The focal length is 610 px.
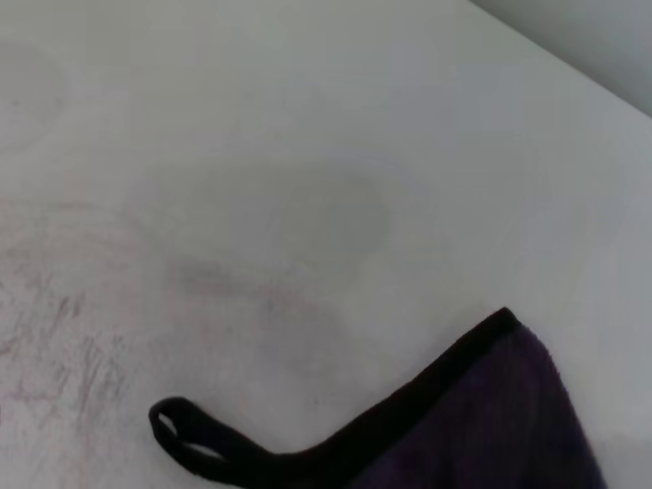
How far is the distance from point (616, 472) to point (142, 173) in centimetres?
22.3

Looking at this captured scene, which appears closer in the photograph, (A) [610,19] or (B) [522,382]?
(B) [522,382]

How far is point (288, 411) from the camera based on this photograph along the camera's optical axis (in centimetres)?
22.7

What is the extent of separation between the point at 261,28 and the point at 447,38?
9.9 cm

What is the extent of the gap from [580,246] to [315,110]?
137 millimetres

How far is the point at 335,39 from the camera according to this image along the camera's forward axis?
320mm

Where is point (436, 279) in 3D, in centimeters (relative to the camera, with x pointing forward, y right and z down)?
(25.9, 4.4, 1.4)

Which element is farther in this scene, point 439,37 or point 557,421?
point 439,37

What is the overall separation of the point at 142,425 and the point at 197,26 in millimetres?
196

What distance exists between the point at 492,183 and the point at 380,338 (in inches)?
3.80

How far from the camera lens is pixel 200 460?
8.38 inches

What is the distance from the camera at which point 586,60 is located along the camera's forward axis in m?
0.330

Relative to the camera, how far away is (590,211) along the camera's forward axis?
29.0cm

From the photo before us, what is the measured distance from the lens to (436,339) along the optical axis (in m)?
0.248

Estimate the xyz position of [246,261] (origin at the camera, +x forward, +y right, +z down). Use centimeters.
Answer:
(25.0, -3.5, 0.6)

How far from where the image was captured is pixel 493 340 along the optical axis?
250mm

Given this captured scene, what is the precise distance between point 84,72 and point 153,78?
0.101ft

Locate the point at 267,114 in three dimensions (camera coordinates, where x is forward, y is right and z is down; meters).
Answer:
(0.289, -0.031, -0.062)

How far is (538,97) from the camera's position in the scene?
322 mm

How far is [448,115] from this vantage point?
1.000ft
